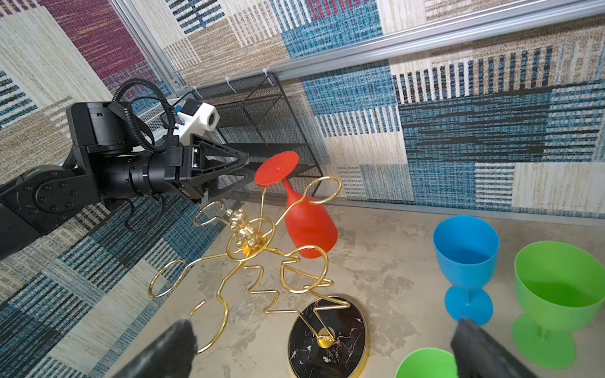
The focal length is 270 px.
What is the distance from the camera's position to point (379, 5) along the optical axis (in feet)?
1.453

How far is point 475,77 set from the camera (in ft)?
1.451

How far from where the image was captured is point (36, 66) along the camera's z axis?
0.622 m

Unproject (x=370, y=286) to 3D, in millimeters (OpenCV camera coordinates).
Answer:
(145, 190, 554)

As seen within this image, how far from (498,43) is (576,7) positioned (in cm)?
10.7

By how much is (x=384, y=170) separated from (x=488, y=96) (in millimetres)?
275

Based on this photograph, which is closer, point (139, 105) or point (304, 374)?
point (304, 374)

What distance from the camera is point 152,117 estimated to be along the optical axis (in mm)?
773

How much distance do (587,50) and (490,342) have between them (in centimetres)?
50.2

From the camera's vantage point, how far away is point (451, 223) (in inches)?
15.64

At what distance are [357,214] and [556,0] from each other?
1.733 ft

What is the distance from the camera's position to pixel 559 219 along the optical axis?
49.2 centimetres

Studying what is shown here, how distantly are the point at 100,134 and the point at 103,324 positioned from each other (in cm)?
60.7

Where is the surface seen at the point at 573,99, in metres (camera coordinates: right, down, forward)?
(0.434, -0.134, 0.391)

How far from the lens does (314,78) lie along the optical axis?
1.990ft

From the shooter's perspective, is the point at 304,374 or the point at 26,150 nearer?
the point at 304,374

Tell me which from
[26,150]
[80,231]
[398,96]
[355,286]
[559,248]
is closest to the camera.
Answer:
[559,248]

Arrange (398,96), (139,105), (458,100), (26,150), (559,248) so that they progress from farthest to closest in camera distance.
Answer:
(139,105), (26,150), (398,96), (458,100), (559,248)

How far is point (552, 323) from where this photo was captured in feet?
0.930

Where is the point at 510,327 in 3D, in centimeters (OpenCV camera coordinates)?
(33.2, 20.6, 40.1)

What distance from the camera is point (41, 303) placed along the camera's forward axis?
0.649 metres

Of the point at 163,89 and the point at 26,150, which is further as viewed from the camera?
the point at 163,89

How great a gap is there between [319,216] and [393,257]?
23.7 cm
